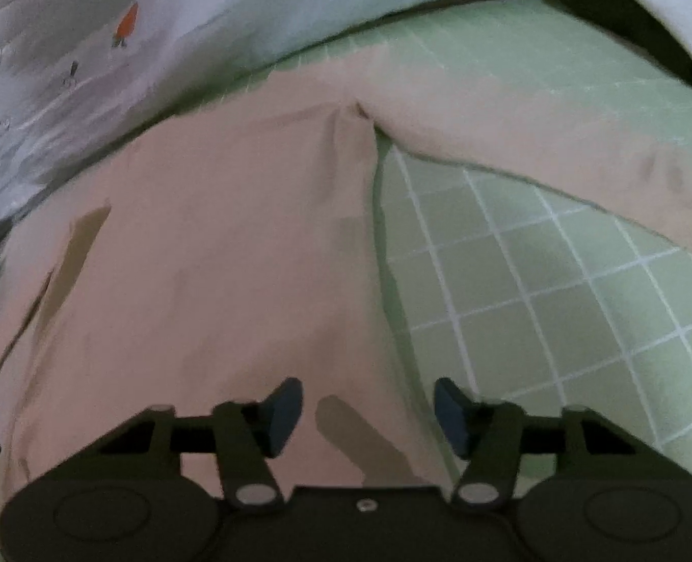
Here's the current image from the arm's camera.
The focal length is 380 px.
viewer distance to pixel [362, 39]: 422 millimetres
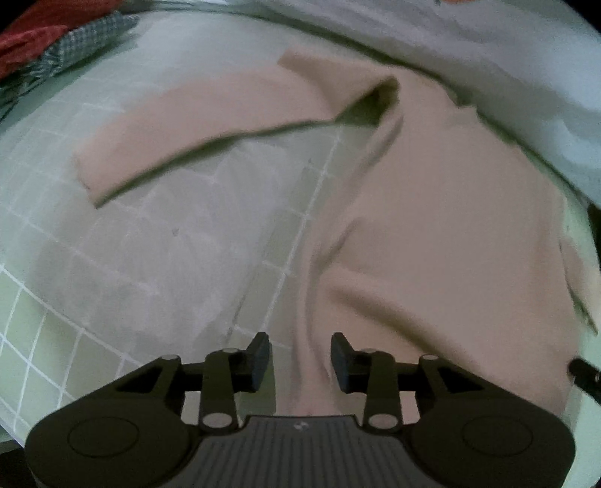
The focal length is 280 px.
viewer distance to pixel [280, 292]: 153 millimetres
